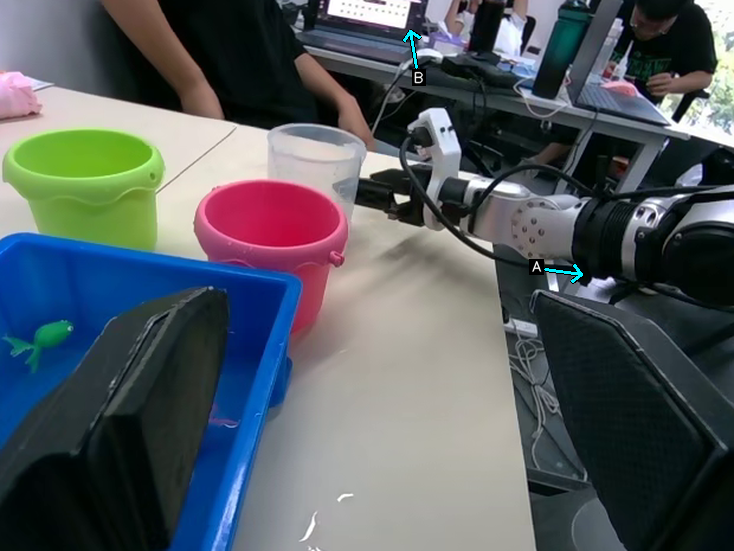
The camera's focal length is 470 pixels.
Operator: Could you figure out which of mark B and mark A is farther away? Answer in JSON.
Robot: {"result": "mark B"}
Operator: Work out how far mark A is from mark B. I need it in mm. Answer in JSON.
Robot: {"result_mm": 1190}
